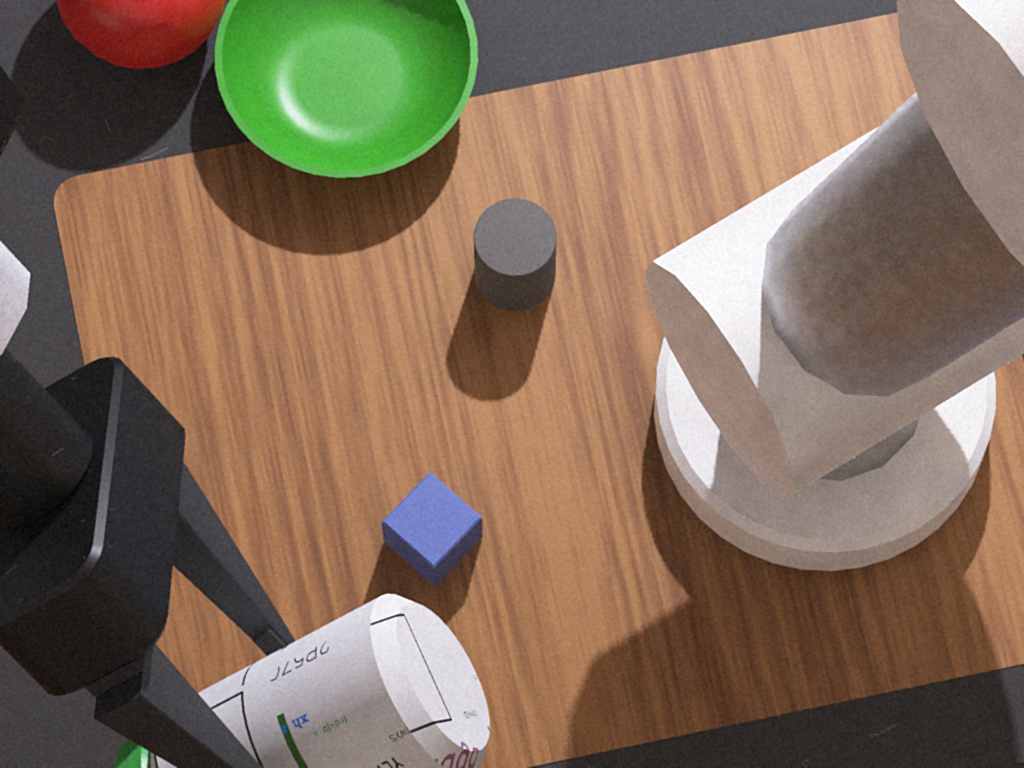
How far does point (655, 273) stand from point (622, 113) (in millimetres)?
191

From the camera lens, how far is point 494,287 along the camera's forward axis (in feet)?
5.792

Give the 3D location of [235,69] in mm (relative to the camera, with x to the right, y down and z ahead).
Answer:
(-116, -131, 1800)

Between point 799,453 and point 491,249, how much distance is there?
7.99 inches

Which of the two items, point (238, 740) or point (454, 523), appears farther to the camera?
point (454, 523)

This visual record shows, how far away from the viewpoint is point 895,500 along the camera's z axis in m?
1.724

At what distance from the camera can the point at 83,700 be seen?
173.5 cm

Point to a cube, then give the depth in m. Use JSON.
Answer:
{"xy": [432, 529], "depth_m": 1.727}

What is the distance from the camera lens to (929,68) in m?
1.191

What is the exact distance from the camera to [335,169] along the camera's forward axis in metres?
1.781

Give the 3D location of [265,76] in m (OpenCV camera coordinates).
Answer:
(-0.104, -0.129, 1.812)

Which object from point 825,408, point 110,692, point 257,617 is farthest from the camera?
point 825,408

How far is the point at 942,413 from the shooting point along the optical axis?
5.695 feet

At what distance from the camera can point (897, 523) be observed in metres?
1.721

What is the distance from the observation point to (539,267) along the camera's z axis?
5.731 feet

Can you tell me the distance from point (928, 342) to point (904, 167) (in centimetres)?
13.5

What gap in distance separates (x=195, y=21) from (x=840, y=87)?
273 mm

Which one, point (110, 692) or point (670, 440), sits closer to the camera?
point (110, 692)
